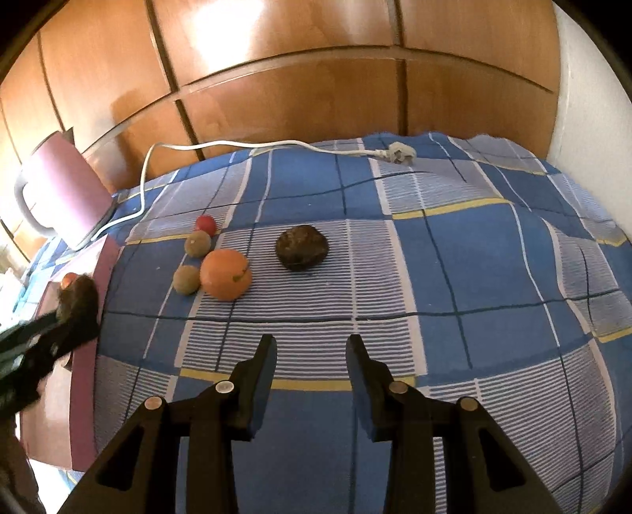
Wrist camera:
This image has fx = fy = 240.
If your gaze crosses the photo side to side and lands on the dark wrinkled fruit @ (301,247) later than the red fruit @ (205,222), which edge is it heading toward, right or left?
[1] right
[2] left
[1]
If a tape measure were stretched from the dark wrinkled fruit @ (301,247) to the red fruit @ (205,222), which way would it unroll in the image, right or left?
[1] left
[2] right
[1]
